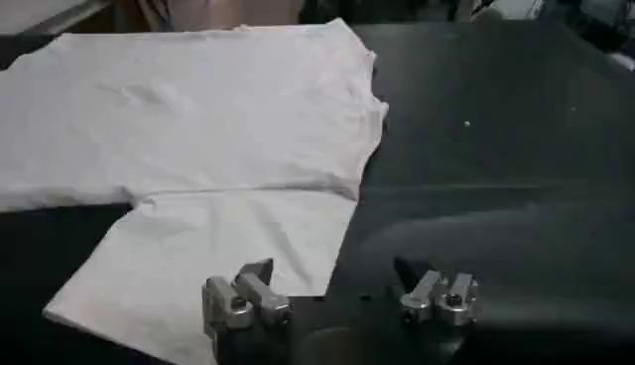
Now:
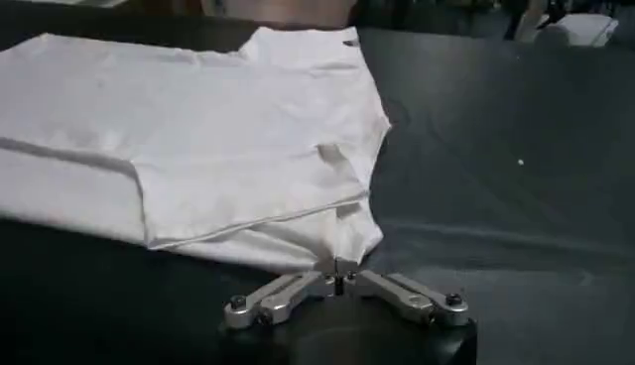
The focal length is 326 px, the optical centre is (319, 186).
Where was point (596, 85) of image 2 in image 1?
[531, 53]
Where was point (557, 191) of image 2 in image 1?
[505, 144]
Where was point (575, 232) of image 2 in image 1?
[523, 175]
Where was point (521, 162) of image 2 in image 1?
[468, 123]
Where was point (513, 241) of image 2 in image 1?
[471, 189]
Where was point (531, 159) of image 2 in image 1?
[480, 120]
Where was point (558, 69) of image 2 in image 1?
[497, 43]
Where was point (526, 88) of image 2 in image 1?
[471, 62]
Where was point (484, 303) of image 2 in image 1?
[451, 242]
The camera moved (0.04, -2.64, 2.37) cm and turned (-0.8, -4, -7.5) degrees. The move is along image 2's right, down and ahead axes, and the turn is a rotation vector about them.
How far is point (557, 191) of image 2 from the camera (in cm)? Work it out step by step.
Match in image 1: (505, 144)
Lens distortion: small
With the camera's turn undone = (505, 144) rotated by (0.8, 4, 7.5) degrees = (541, 165)
Parallax in y = 165 − 191 = -26 px
Pixels from centre = 165 − 186 = -21 px
Depth = (focal length × move down − pixels from centre × move ahead) ÷ parallax = (326 × (-2.64) − (-21) × 2.37) ÷ (-26) = (-860.64 − (-49.77)) ÷ (-26) = -810.87 ÷ (-26) = 31.2 cm
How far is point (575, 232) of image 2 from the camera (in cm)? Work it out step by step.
Match in image 1: (523, 175)
Lens distortion: small
With the camera's turn undone = (523, 175) rotated by (0.8, 4, 7.5) degrees = (556, 199)
Parallax in y = 199 − 232 = -33 px
Pixels from centre = 199 − 186 = 13 px
Depth = (focal length × move down − pixels from centre × move ahead) ÷ parallax = (326 × (-2.64) − 13 × 2.37) ÷ (-33) = (-860.64 − 30.81) ÷ (-33) = -891.45 ÷ (-33) = 27.0 cm
